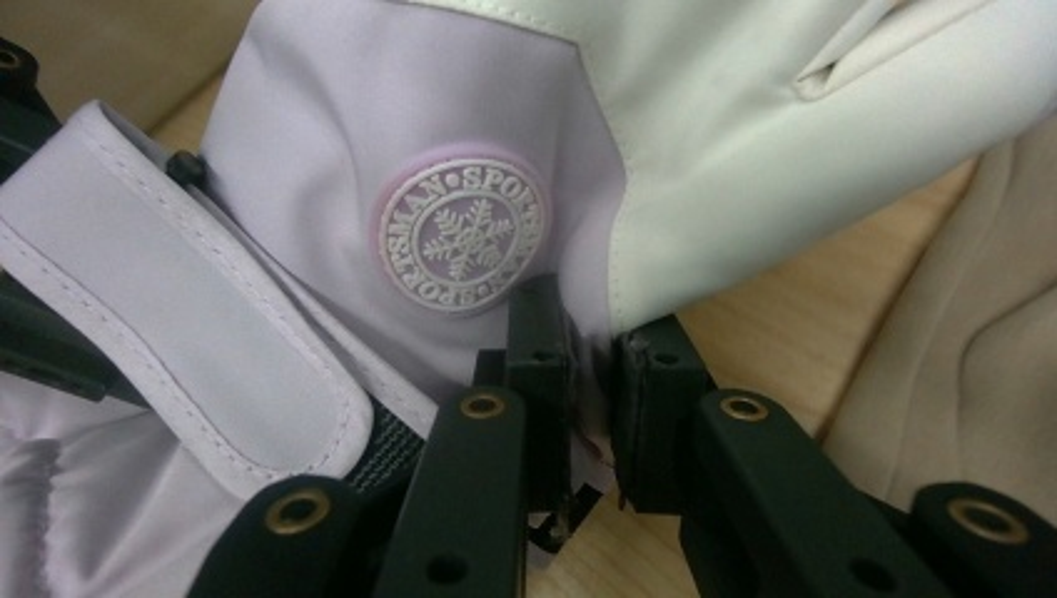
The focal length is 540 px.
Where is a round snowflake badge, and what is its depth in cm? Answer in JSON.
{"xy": [467, 230], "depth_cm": 7.7}
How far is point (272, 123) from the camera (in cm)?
7.7
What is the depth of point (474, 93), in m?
0.071
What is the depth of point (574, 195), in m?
0.082
